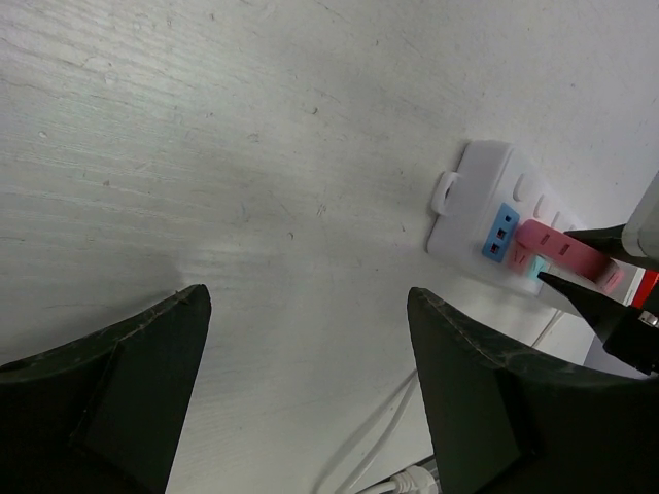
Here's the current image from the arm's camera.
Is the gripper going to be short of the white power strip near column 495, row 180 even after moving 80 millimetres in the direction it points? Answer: yes
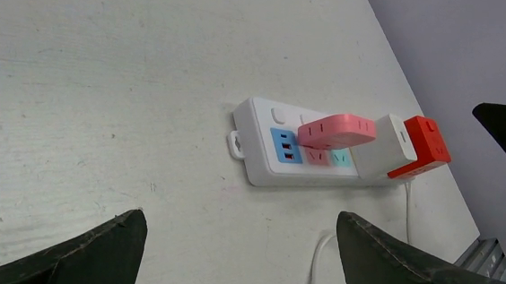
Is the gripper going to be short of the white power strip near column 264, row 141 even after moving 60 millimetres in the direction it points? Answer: yes
